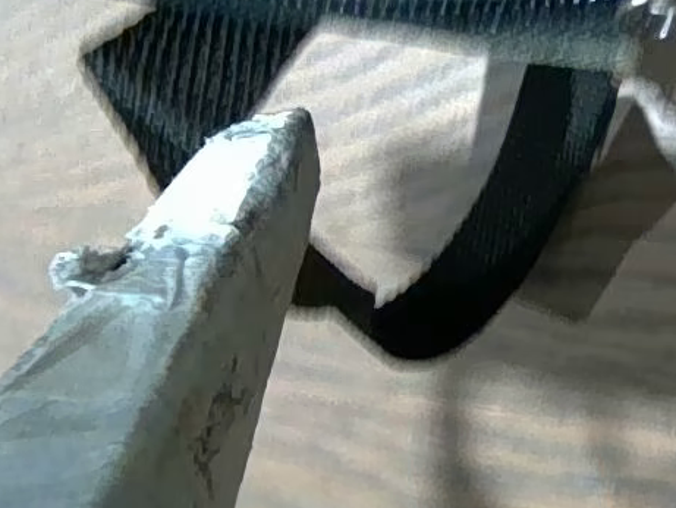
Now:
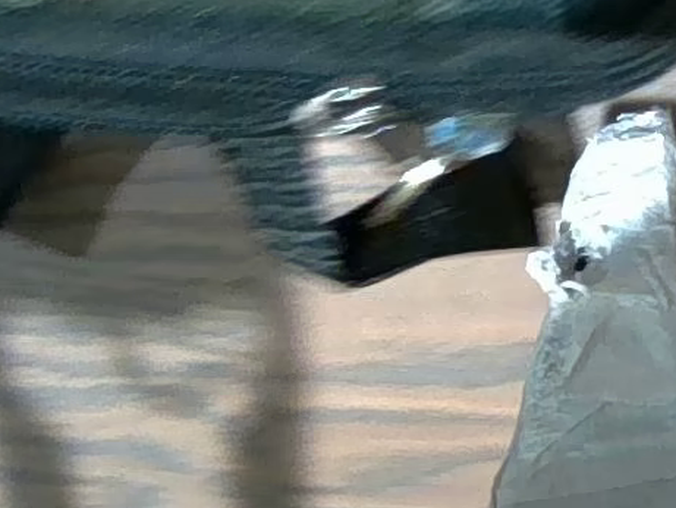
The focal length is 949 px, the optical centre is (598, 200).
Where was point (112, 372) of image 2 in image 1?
[587, 458]
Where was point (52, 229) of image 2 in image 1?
[553, 286]
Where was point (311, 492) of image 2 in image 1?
out of view
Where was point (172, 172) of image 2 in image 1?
out of view
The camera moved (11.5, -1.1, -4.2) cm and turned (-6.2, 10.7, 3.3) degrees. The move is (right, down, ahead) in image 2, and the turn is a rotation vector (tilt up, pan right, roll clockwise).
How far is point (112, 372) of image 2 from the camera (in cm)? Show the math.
Match in image 1: (587, 458)
Lens distortion: small
Corrected for the turn = (587, 458) rotated by (6.2, -10.7, -3.3) degrees = (422, 359)
Parallax in x = 422 - 112 = 310 px
Pixels from centre = 422 - 598 = -176 px
Depth = (focal length * move right - pixels from centre * move ahead) / parallax = (949 * 11.5 - (-176) * (-4.2)) / 310 = (10913.5 - 739.2) / 310 = 10174.3 / 310 = 32.8 cm
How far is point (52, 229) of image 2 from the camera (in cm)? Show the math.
Match in image 1: (553, 286)
Lens distortion: small
Corrected for the turn = (553, 286) rotated by (6.2, -10.7, -3.3) degrees = (374, 191)
Parallax in x = 374 - 52 = 322 px
Pixels from centre = 374 - 598 = -224 px
Depth = (focal length * move right - pixels from centre * move ahead) / parallax = (949 * 11.5 - (-224) * (-4.2)) / 322 = (10913.5 - 940.8) / 322 = 9972.7 / 322 = 31.0 cm
